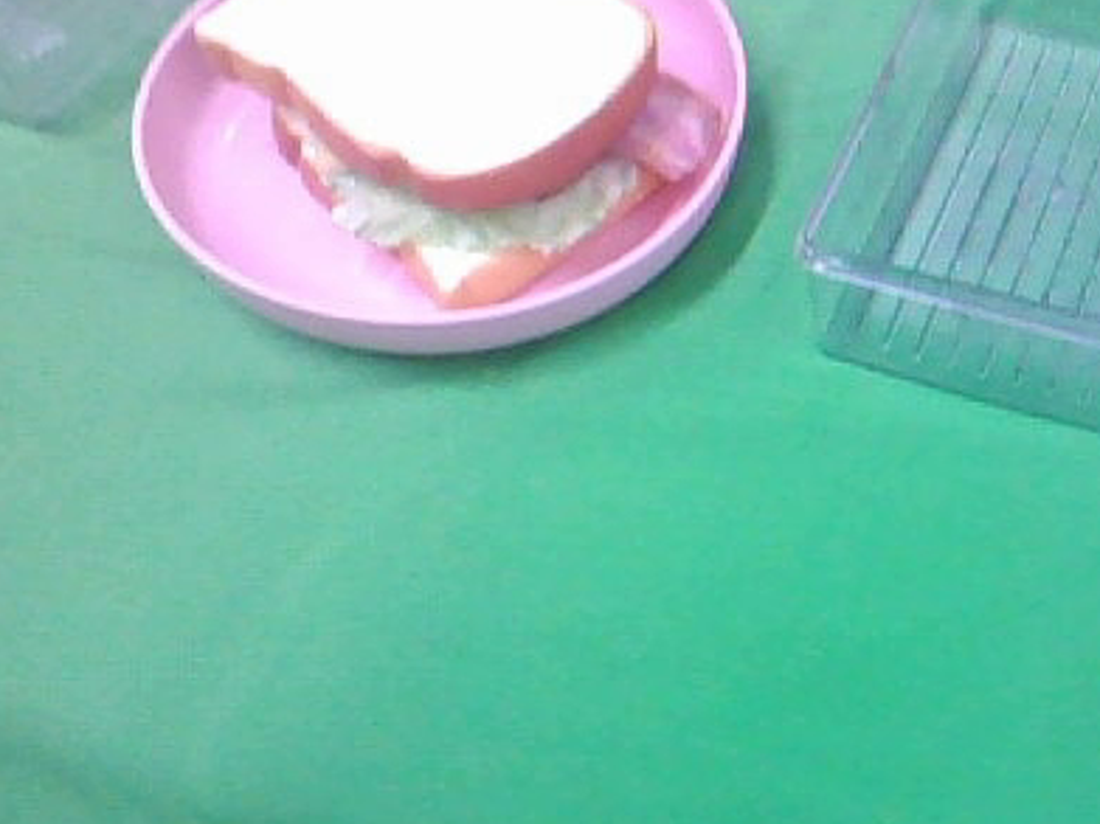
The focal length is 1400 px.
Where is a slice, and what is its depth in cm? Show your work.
Pixel: (471, 85)
Edges: (254, 84), (651, 84)
Apparent size = 651 - 254 = 397 px
Actual size ≈ 13.1 cm
Depth = focal length · actual size / apparent size = 1400 · 13.1 / 397 = 46.2 cm
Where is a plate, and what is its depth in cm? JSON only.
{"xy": [220, 187], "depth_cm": 48.6}
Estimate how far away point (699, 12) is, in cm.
50.2
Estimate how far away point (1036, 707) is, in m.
0.39
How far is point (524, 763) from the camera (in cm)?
38.0
